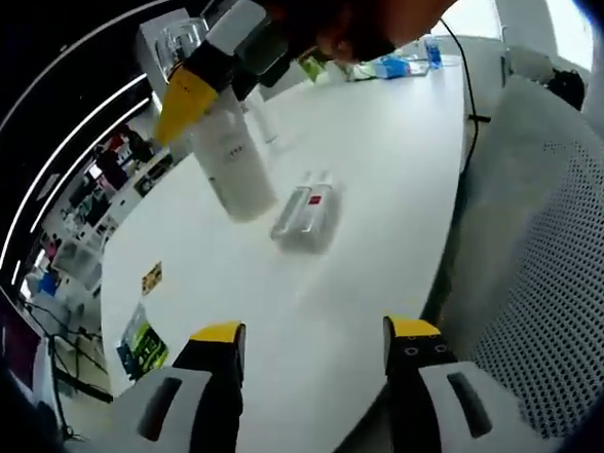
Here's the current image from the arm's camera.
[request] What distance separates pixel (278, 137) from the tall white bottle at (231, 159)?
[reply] ~49.1 cm
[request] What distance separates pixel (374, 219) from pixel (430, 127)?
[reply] ~25.8 cm
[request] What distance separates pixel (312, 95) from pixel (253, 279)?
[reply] ~89.7 cm
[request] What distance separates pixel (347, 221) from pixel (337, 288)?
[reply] ~8.8 cm
